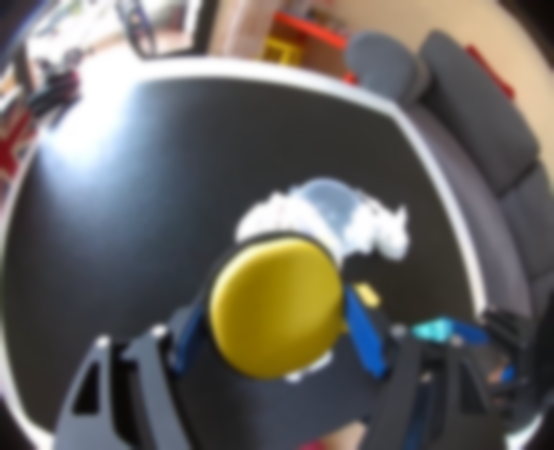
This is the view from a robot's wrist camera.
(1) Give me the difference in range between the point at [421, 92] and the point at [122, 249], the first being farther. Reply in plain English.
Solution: About 40.9 centimetres further away.
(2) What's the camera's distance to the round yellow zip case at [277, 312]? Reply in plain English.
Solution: Maybe 8.9 centimetres.
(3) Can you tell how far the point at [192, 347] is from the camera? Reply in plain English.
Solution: The camera is 7.6 centimetres from the point at [192, 347].
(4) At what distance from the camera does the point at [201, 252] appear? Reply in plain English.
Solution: The camera is 14.8 centimetres from the point at [201, 252].
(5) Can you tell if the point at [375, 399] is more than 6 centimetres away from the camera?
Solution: Yep
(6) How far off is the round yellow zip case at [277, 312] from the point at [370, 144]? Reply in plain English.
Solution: About 29.2 centimetres.
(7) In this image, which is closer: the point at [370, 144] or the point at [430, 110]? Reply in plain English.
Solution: The point at [370, 144] is closest.
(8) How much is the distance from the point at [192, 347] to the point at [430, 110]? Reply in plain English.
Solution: About 116.2 centimetres.
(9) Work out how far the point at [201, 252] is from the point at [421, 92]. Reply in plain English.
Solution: The distance is about 90.6 centimetres.
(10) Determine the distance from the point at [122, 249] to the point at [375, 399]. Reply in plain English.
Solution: Estimated: 25.0 centimetres.
